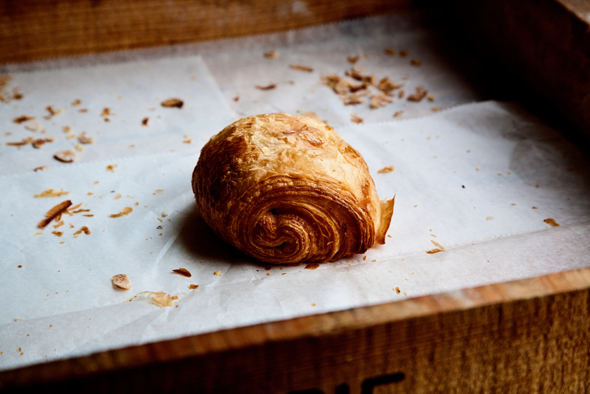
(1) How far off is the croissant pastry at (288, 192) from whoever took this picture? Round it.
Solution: 39 cm
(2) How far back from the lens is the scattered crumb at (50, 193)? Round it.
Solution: 46 cm
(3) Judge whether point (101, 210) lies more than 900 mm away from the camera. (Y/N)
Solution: N
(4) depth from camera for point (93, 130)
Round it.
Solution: 53 cm
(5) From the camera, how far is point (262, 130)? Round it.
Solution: 41 cm
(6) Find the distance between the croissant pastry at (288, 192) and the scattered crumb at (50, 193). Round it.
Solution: 15 cm
